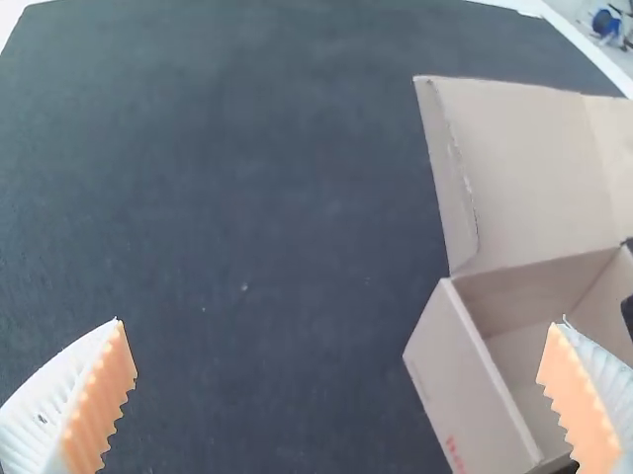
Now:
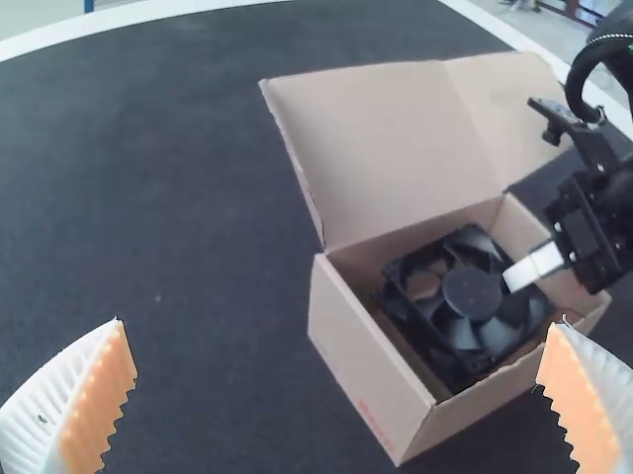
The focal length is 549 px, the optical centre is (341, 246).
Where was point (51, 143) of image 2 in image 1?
[140, 92]
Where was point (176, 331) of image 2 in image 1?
[260, 328]
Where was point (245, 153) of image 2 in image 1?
[355, 145]
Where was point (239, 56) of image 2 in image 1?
[353, 40]
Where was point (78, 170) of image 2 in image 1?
[168, 127]
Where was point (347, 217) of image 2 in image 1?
[478, 245]
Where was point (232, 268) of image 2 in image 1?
[330, 268]
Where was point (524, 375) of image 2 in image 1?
hidden
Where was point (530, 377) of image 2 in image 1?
hidden
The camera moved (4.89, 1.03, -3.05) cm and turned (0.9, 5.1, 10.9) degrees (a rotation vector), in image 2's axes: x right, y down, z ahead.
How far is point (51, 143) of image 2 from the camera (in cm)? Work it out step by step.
Match in image 1: (140, 92)
Lens distortion: too large to triangulate
Estimated depth ≈ 54.4 cm
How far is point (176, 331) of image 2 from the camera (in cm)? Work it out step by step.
Match in image 1: (260, 328)
Lens distortion: too large to triangulate
Estimated depth ≈ 39.5 cm
